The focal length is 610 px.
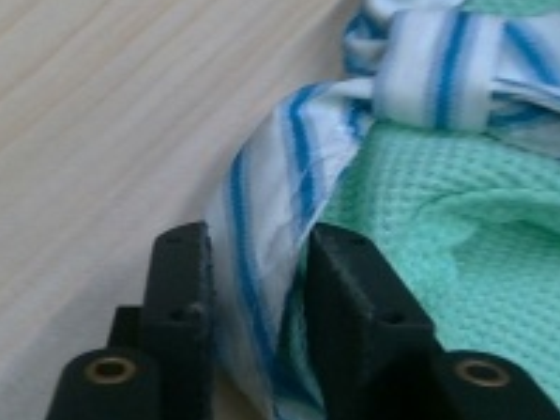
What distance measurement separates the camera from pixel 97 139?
134 mm

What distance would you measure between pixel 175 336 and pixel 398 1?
93mm

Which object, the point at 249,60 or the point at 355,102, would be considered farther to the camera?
the point at 249,60

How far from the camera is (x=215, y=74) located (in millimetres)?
144

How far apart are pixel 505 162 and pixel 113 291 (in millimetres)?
77

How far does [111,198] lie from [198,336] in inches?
2.50

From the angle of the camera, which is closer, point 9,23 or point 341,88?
point 341,88

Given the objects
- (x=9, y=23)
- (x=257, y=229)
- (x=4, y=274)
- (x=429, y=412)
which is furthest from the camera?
(x=9, y=23)

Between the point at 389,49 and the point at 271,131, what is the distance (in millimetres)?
32

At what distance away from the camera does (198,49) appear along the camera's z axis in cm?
14.7

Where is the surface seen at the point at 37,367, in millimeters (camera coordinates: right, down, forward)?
(-47, 31, 112)

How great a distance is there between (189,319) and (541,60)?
88mm

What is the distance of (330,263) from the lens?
8.8 centimetres

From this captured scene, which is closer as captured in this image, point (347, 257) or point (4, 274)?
point (347, 257)

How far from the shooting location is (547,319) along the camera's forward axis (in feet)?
0.355

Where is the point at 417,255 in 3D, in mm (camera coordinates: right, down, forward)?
(23, 8, 108)

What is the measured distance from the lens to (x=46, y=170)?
129 millimetres

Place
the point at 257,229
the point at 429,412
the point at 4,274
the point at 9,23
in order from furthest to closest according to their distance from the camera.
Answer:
1. the point at 9,23
2. the point at 4,274
3. the point at 257,229
4. the point at 429,412

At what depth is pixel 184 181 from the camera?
0.132 meters

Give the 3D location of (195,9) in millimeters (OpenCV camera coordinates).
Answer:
(-21, -49, 151)

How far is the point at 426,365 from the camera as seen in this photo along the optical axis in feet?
0.242

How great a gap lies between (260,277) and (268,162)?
19 millimetres

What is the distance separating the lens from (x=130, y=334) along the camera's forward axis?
0.270ft
